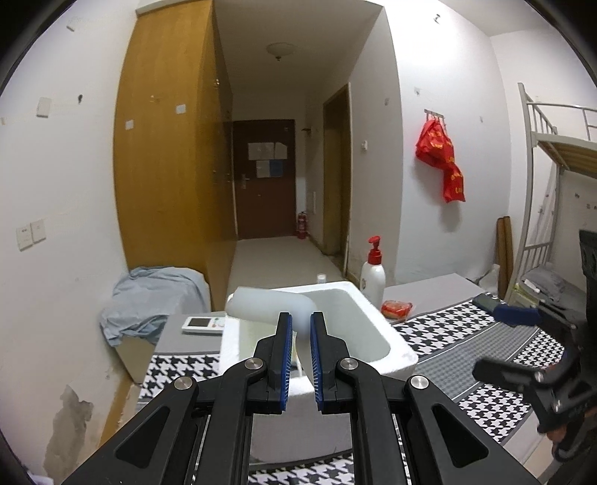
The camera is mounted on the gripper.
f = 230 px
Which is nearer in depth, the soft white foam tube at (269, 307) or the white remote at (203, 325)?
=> the soft white foam tube
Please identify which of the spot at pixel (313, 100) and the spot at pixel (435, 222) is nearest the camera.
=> the spot at pixel (435, 222)
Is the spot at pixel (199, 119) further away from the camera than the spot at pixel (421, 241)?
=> no
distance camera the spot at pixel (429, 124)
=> about 46.0 inches
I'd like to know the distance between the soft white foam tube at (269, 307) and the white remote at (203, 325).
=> about 15.6 inches
